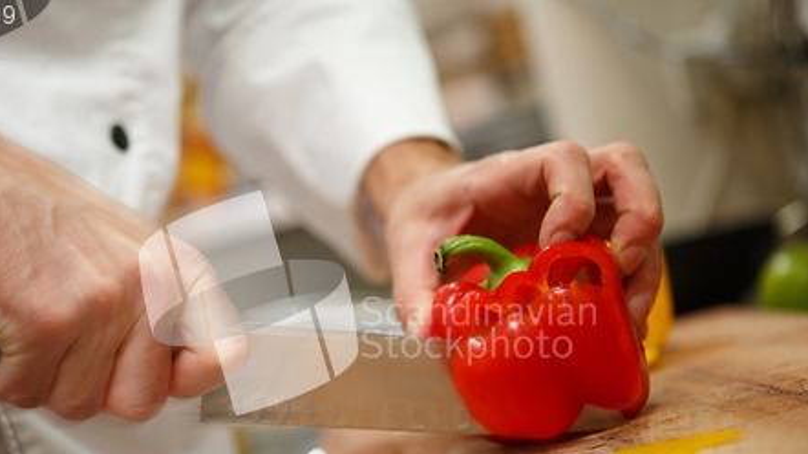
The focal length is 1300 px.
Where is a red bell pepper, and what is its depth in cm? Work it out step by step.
Pixel: (538, 335)
Opposite edges: (435, 264), (642, 407)
Size in pixels = √((642 − 435)² + (407 − 264)²) = 252 px
Real size ≈ 9.5 cm
Distance from the camera = focal length × real size ÷ size in pixels = 1300 × 9.5 ÷ 252 = 49.0 cm
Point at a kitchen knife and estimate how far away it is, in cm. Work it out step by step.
Pixel: (381, 396)
Opposite edges: (205, 396), (618, 414)
Size in pixels = √((618 − 205)² + (414 − 396)²) = 413 px
Real size ≈ 15.9 cm
Distance from the camera = focal length × real size ÷ size in pixels = 1300 × 15.9 ÷ 413 = 50.0 cm
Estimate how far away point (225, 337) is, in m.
0.466
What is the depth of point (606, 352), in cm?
49.0
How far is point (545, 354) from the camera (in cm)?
49.0
